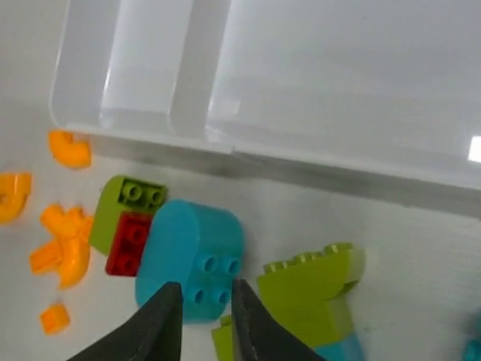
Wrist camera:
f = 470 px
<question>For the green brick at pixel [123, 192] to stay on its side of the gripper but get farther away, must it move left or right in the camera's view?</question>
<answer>Left</answer>
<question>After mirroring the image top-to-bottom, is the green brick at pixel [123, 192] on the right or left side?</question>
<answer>Left</answer>
